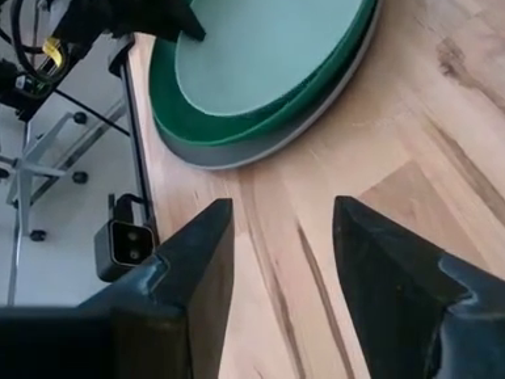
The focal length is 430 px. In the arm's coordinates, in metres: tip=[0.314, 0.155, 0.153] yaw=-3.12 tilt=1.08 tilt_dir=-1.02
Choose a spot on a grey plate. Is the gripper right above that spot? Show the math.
Grey plate: pixel (215, 158)
Where the gripper would land: (489, 291)
Offset right in the picture ≈ -0.169 m
Offset up in the picture ≈ 0.121 m
Picture right, in the arm's axes = (cos(yaw), sin(yaw)) = (cos(-3.12), sin(-3.12)) = (-1.000, -0.022)
Picture up, in the arm's axes = (-sin(yaw), cos(yaw)) = (0.022, -1.000)
Move = offset right · picture right + offset up · picture up = -0.169 · (-1.000, -0.022) + 0.121 · (0.022, -1.000) = (0.172, -0.117) m
New position = tip + move = (0.314, 0.155) + (0.172, -0.117) = (0.486, 0.038) m
Distance to move = √(0.172² + (-0.117)²) = 0.208 m
Lined up (within 0.02 m)? 0.208 ≥ 0.02, so no
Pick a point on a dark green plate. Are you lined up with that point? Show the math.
Dark green plate: pixel (198, 129)
Where the gripper would land: (489, 291)
Offset right in the picture ≈ -0.184 m
Offset up in the picture ≈ 0.150 m
Picture right, in the arm's axes = (cos(yaw), sin(yaw)) = (cos(-3.12), sin(-3.12)) = (-1.000, -0.022)
Picture up, in the arm's axes = (-sin(yaw), cos(yaw)) = (0.022, -1.000)
Move = offset right · picture right + offset up · picture up = -0.184 · (-1.000, -0.022) + 0.150 · (0.022, -1.000) = (0.187, -0.146) m
New position = tip + move = (0.314, 0.155) + (0.187, -0.146) = (0.501, 0.009) m
Distance to move = √(0.187² + (-0.146)²) = 0.237 m
Lined up (within 0.02 m)? 0.237 ≥ 0.02, so no
